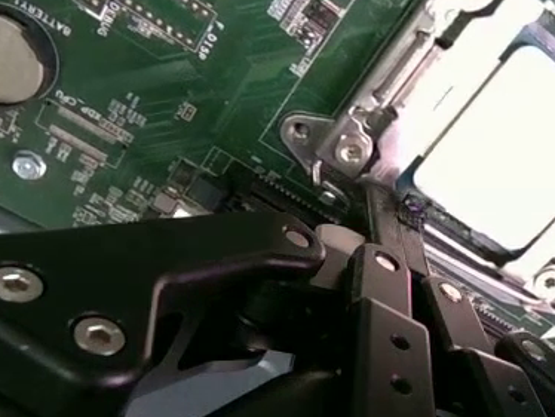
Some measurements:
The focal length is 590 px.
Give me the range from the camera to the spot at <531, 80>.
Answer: 13.1 cm.
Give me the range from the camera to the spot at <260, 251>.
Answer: 10.2 cm.
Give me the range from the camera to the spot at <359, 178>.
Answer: 14.8 cm.
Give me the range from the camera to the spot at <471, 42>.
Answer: 13.0 cm.
